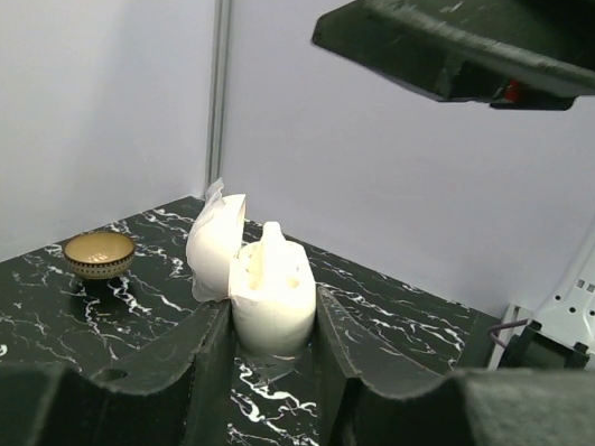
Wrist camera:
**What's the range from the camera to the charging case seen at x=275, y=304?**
Maybe 11.3 centimetres.

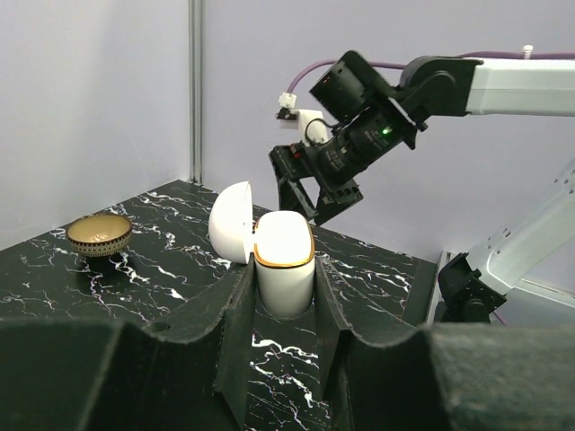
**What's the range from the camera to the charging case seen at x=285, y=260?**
Maybe 12.1 centimetres.

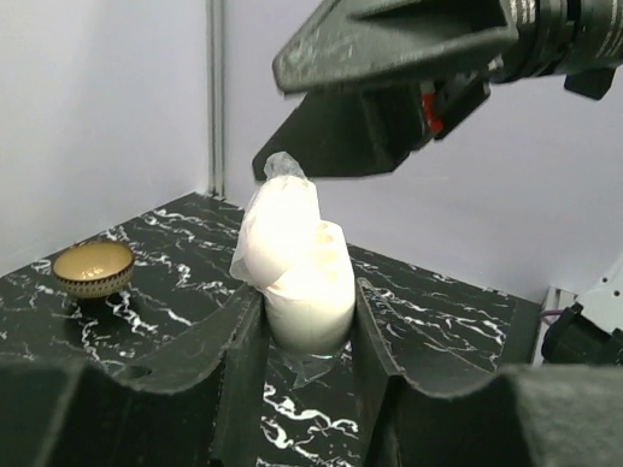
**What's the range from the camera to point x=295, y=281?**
Maybe 11.9 centimetres.

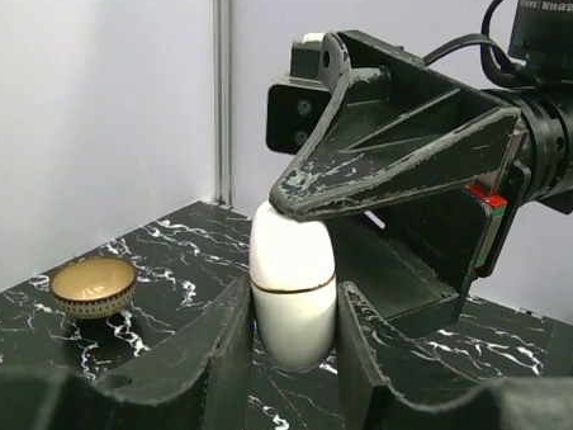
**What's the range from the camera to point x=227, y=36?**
Maybe 94.7 centimetres.

